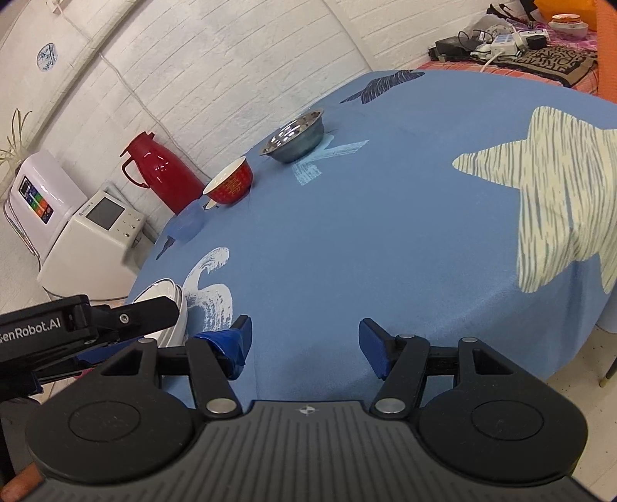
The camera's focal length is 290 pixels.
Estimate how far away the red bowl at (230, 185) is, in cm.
55.0
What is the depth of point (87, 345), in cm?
9.3
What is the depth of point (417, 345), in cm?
8.8
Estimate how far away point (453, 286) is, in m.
0.161
